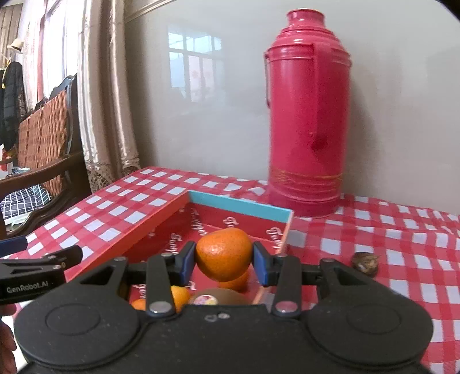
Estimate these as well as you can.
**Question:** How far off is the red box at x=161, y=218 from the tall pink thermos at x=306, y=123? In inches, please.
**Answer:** 9.9 inches

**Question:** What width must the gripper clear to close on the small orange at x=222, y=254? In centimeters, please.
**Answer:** 3.4 centimeters

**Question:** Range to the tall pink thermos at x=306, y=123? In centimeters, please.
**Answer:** 28.9 centimeters

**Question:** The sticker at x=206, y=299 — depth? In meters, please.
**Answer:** 0.170 meters

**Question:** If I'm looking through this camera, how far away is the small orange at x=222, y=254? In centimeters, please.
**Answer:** 11.7 centimeters

